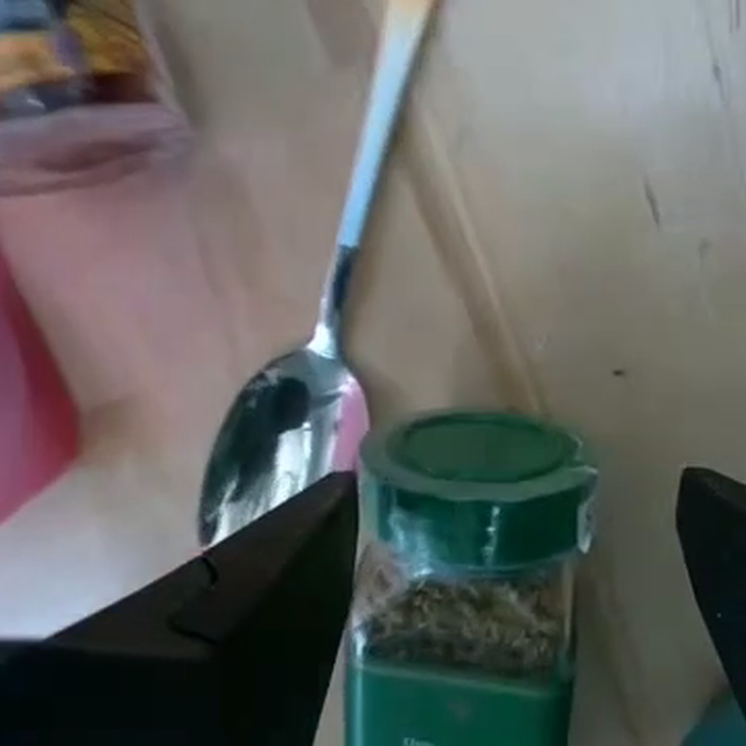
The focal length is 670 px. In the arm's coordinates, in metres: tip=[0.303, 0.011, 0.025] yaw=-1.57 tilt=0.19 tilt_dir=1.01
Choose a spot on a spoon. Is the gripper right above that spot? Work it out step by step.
Spoon: at (287, 405)
Spot straight below the gripper: (520, 489)
Offset right in the image ≈ -0.051 m
Offset up in the image ≈ 0.006 m
Image right, in the arm's axes = (cos(yaw), sin(yaw)) = (cos(-1.57), sin(-1.57)) = (0.001, -1.000)
Image up, in the arm's axes = (-sin(yaw), cos(yaw)) = (1.000, 0.001)
Move = offset right × image right + offset up × image up = -0.051 × (0.001, -1.000) + 0.006 × (1.000, 0.001) = (0.006, 0.051) m
Goal = tip + move = (0.303, 0.011) + (0.006, 0.051) = (0.309, 0.062) m
Distance to move = √(0.006² + 0.051²) = 0.051 m
Lined up (within 0.02 m)? 0.051 ≥ 0.02, so no
